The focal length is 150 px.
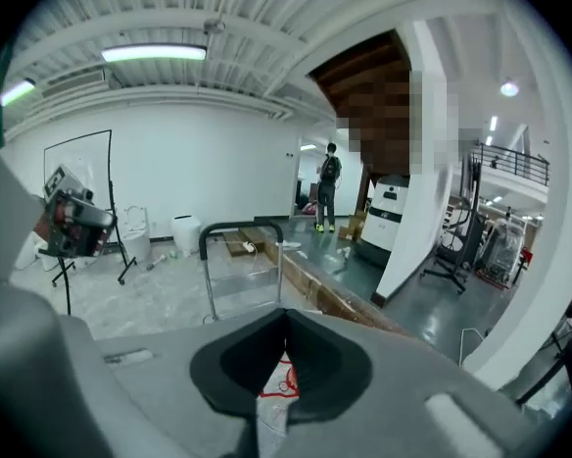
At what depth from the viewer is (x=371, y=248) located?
1627 millimetres

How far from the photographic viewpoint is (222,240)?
2.678m

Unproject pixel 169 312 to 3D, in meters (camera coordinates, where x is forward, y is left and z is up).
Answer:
(1.004, 1.035, -0.727)

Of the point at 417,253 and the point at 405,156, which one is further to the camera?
the point at 405,156

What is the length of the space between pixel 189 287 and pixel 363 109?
3.284 m

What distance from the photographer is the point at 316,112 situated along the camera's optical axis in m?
2.446

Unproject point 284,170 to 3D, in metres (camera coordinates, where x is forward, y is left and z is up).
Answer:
(3.184, 0.033, 1.307)

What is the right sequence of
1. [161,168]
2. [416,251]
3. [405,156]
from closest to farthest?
[416,251] → [405,156] → [161,168]

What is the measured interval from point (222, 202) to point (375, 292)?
2818mm

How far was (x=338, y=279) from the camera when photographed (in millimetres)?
1308

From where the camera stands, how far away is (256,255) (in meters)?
2.235

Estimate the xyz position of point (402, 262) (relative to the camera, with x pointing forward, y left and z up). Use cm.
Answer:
(87.9, -82.5, -22.9)

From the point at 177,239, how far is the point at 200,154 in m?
1.538

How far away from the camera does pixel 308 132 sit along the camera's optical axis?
3.142m

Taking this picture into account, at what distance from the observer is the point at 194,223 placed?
2092 millimetres

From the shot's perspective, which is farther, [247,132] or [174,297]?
[247,132]

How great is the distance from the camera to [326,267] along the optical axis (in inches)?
60.39

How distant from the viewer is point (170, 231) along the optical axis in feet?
7.884

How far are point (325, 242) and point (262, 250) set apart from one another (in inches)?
39.88

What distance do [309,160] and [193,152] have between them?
2.718 meters

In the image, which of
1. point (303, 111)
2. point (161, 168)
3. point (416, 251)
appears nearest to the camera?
point (416, 251)

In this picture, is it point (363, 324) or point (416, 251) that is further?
point (416, 251)

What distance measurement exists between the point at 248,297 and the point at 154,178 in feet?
8.381
